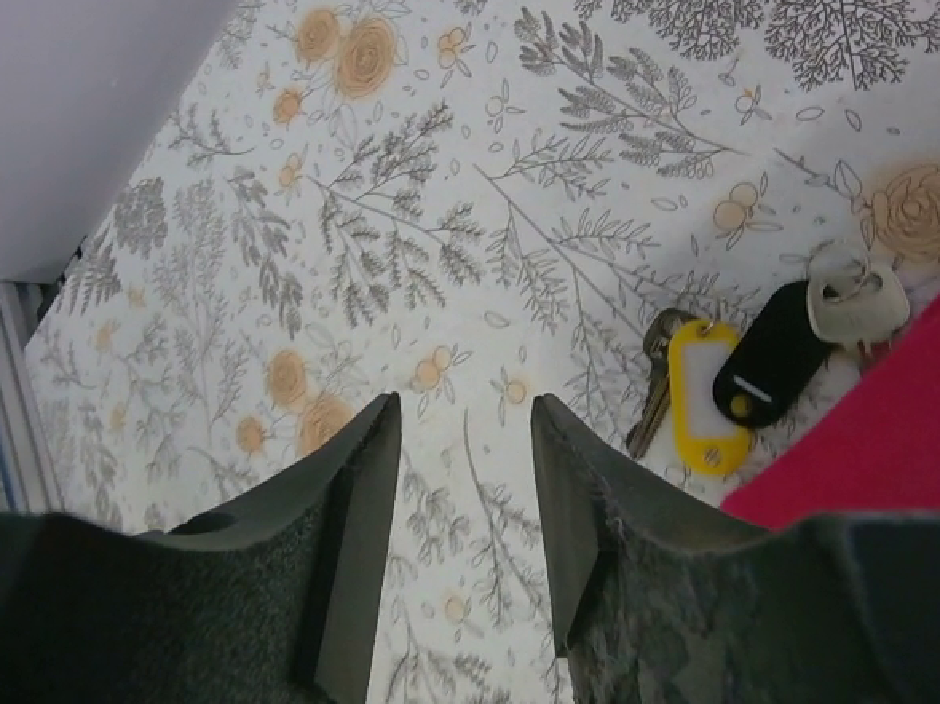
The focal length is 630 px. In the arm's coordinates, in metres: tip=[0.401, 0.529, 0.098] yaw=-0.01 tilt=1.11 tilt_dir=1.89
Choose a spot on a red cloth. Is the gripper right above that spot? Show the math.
Red cloth: pixel (896, 447)
Where the gripper would land: (601, 408)
Offset right in the image ~ 0.086 m
Offset up in the image ~ -0.011 m
Image right, in the arm's axes = (cos(yaw), sin(yaw)) = (cos(-0.01), sin(-0.01)) = (1.000, -0.010)
Image up, in the arm's axes = (-sin(yaw), cos(yaw)) = (0.010, 1.000)
Move = offset right * image right + offset up * image up = 0.086 * (1.000, -0.010) + (-0.011) * (0.010, 1.000) = (0.086, -0.012) m
Target = tip + move = (0.401, 0.529) + (0.086, -0.012) = (0.487, 0.517) m
Distance to move = sqrt(0.086**2 + (-0.012)**2) = 0.087 m
Lined up (within 0.02 m)? 0.087 >= 0.02, so no
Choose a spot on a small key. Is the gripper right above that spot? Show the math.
Small key: pixel (672, 320)
Where the gripper would land: (601, 408)
Offset right in the image ~ 0.027 m
Offset up in the image ~ 0.029 m
Image right, in the arm's axes = (cos(yaw), sin(yaw)) = (cos(-0.01), sin(-0.01)) = (1.000, -0.010)
Image up, in the arm's axes = (-sin(yaw), cos(yaw)) = (0.010, 1.000)
Move = offset right * image right + offset up * image up = 0.027 * (1.000, -0.010) + 0.029 * (0.010, 1.000) = (0.027, 0.029) m
Target = tip + move = (0.401, 0.529) + (0.027, 0.029) = (0.428, 0.558) m
Distance to move = sqrt(0.027**2 + 0.029**2) = 0.040 m
Lined up (within 0.02 m)? 0.040 >= 0.02, so no
